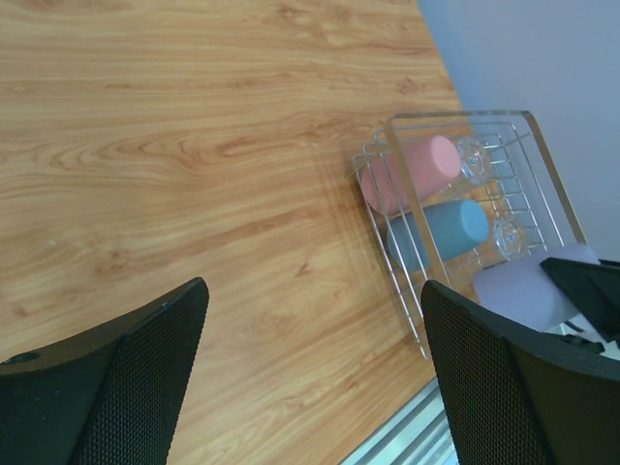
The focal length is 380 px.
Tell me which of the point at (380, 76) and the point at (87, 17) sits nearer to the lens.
point at (87, 17)
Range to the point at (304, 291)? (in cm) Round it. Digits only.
43
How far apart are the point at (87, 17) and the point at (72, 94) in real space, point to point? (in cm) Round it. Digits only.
9
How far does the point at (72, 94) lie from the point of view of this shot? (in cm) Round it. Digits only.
35
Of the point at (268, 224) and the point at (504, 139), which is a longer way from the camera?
point at (504, 139)
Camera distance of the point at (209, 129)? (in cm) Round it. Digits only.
42
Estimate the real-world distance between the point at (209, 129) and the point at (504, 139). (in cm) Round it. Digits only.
59
